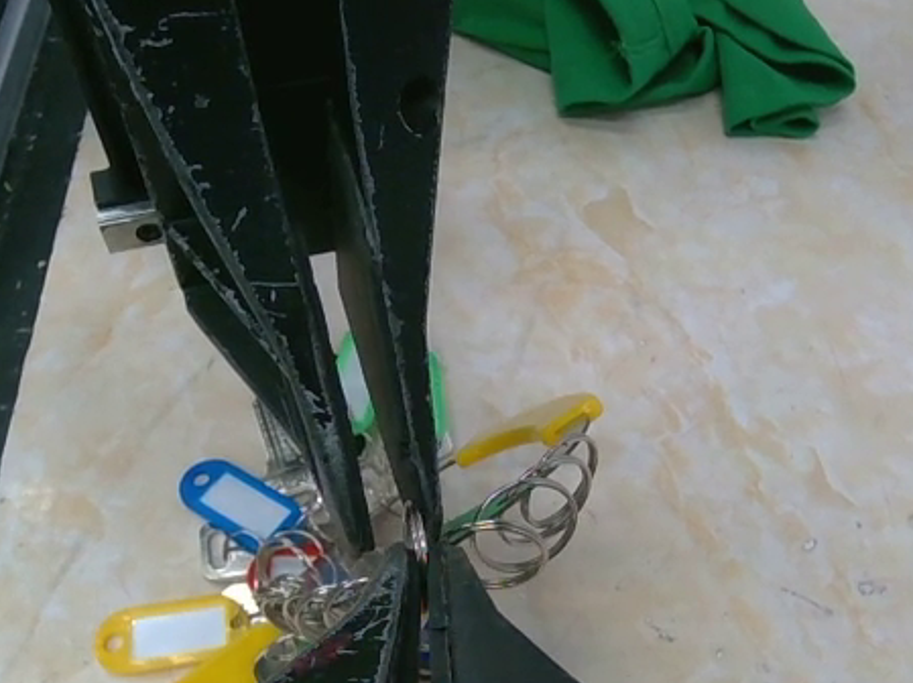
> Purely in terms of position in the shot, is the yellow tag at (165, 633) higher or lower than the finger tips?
lower
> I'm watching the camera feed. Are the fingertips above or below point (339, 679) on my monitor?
above
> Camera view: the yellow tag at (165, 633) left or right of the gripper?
left
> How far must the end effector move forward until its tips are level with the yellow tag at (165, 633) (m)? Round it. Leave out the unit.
0.04
